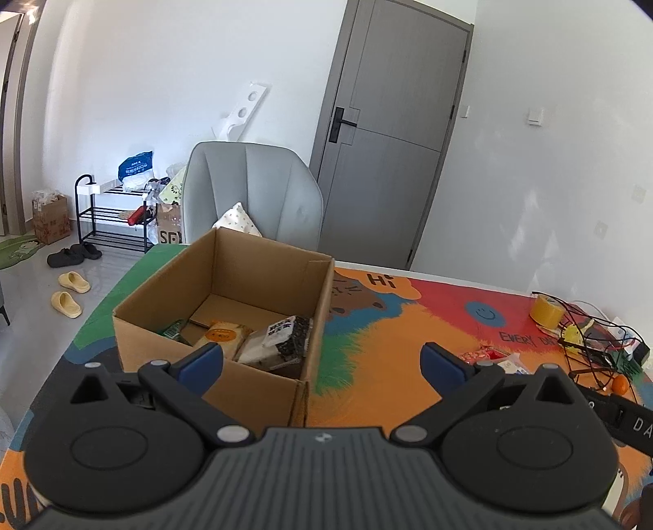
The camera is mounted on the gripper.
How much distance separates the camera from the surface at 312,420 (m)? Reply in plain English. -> Depth: 0.265 meters.
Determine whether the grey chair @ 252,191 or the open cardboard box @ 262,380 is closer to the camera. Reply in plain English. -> I'd say the open cardboard box.
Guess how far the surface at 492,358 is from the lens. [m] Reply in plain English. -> About 0.383 meters.
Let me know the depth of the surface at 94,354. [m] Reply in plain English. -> Around 0.255 meters.
